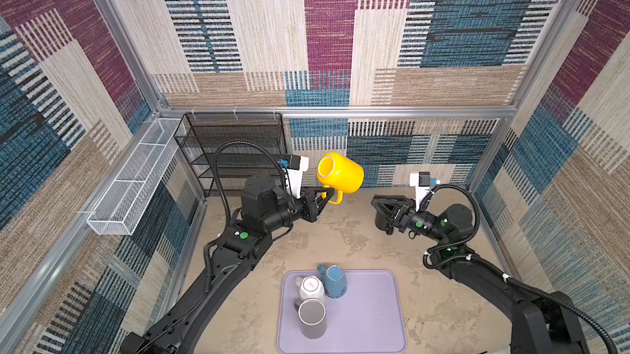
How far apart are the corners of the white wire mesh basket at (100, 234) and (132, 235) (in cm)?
7.5
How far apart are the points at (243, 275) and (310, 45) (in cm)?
68.0
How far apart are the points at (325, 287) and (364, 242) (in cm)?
26.6
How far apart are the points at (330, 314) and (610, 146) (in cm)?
83.9
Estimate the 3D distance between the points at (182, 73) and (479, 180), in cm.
119.1
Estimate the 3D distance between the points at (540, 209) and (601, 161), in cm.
23.3
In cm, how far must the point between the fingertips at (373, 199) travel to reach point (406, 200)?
8.1
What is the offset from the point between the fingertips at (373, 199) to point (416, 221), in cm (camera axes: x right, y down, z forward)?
9.7, 5.6, -3.9
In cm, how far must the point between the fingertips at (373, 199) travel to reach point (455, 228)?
20.6
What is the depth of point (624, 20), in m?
0.62
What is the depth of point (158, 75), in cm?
87.4
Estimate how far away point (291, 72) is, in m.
0.88
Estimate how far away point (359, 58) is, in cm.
84.6
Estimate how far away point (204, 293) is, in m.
0.46
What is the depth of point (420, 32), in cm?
79.2
